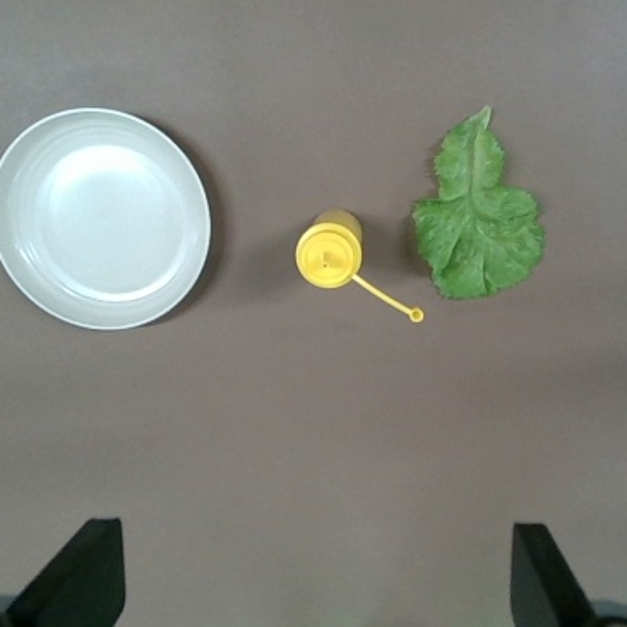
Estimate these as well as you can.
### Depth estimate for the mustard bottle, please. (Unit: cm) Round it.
47 cm

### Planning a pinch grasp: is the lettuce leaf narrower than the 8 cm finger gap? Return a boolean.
False

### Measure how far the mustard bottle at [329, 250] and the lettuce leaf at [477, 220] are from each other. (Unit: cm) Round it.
19 cm

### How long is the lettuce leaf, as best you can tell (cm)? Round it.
14 cm

